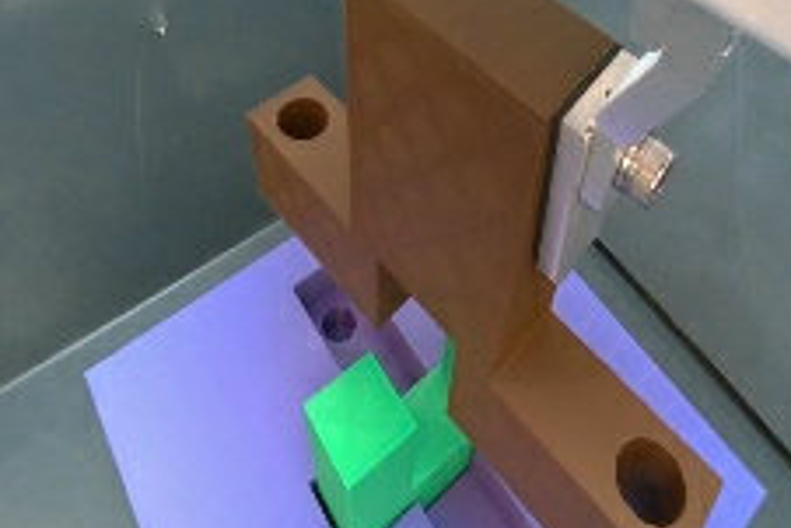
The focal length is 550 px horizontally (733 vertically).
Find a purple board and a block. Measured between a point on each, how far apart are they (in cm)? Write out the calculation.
Purple board: at (201, 417), depth ≈ 24.9 cm
Block: at (362, 431), depth ≈ 19.5 cm
Gap across the image ≈ 8.2 cm
Depth gap = 24.9 - 19.5 = 5.4 cm
Distance = sqrt(gap across the image^2 + depth gap^2) = sqrt(8.2^2 + 5.4^2) = 9.8 cm
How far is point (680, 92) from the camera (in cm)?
9.1
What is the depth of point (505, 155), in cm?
11.1
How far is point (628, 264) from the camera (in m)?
0.377
